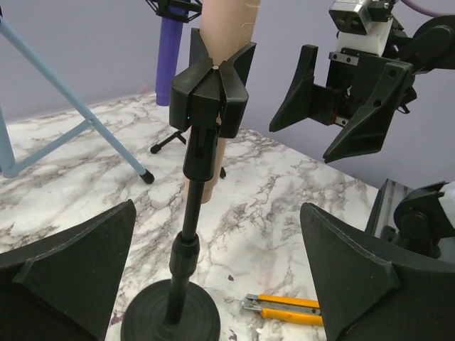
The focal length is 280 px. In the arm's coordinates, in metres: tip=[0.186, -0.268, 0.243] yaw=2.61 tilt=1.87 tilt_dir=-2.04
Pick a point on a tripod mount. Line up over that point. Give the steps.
Tripod mount: pixel (173, 309)
Spot straight below the gripper: below the picture
Offset right in the picture ≈ -0.016 m
Offset up in the picture ≈ 0.050 m
Picture right, in the arm's axes = (cos(yaw), sin(yaw)) = (cos(2.61), sin(2.61)) = (-0.862, 0.507)
Picture up, in the arm's axes = (-sin(yaw), cos(yaw)) = (-0.507, -0.862)
Move = offset right × picture right + offset up × picture up = -0.016 × (-0.862, 0.507) + 0.050 × (-0.507, -0.862) = (-0.012, -0.051) m
Target = tip + move = (0.186, -0.268) + (-0.012, -0.051) = (0.174, -0.319) m
Distance to move = √((-0.012)² + (-0.051)²) = 0.052 m
Already lined up (within 0.02 m)? 0.052 ≥ 0.02, so no
